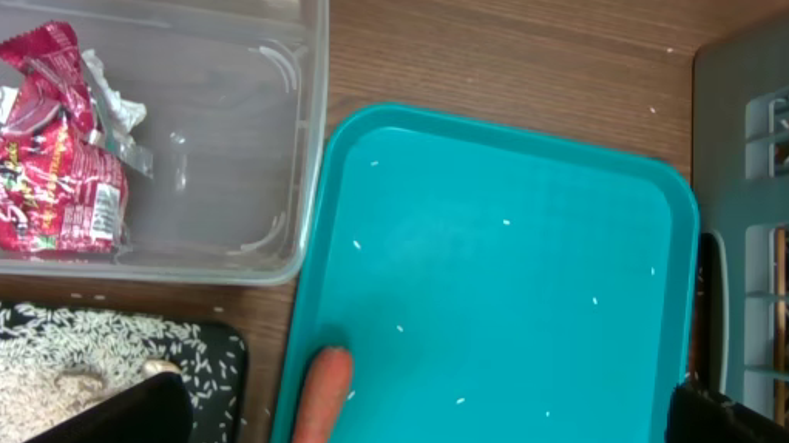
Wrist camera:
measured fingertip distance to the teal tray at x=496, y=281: 29.4 cm.
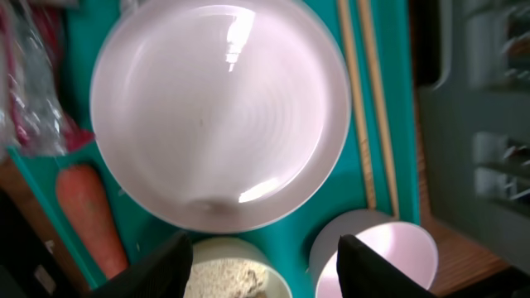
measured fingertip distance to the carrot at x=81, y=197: 15.8 cm.
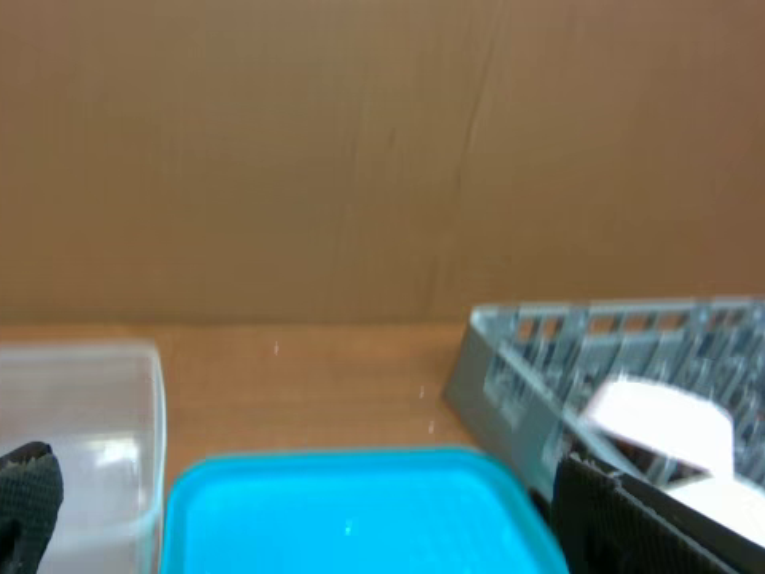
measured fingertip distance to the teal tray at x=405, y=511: 39.0 cm.
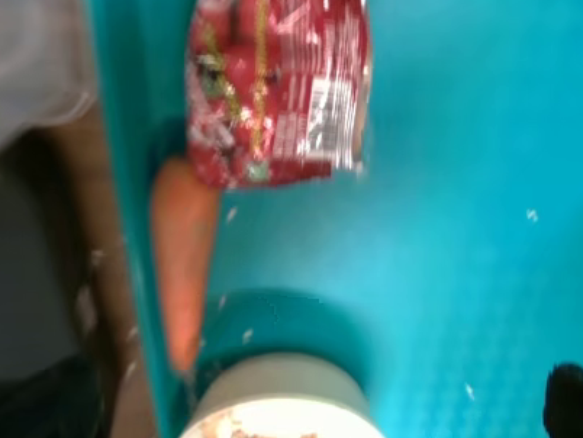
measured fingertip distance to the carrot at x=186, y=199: 12.3 cm.
